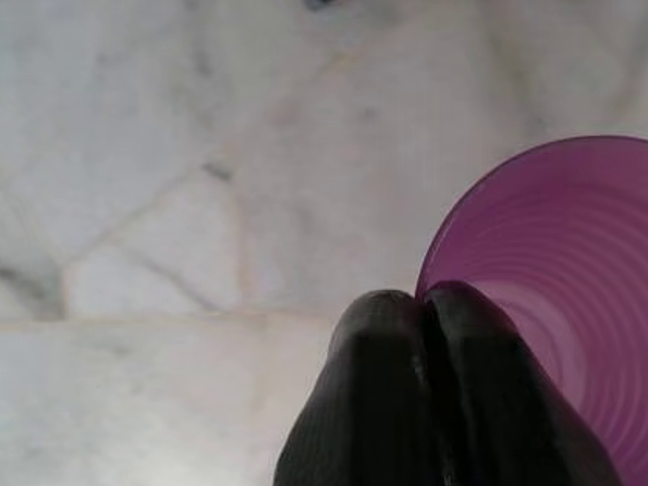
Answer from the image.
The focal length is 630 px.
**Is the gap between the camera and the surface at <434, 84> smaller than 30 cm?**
no

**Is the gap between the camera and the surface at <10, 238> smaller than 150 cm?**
yes

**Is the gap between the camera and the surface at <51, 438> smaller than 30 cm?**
no

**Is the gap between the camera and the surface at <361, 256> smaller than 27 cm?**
no

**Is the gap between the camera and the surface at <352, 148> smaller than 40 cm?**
no

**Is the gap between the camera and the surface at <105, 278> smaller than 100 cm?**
yes

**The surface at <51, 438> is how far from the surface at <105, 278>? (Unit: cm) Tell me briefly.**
approx 17.6 cm

